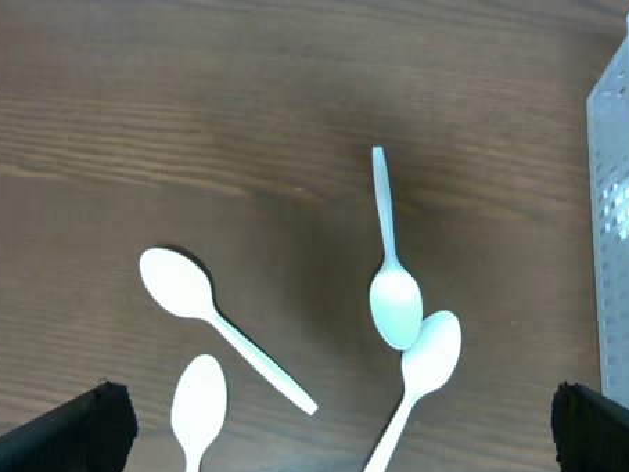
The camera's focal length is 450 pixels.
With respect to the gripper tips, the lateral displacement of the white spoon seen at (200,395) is 9.5 cm left.
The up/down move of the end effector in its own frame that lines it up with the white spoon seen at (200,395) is 15.6 cm down.
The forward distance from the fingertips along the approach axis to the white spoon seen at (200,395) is 16.5 cm.
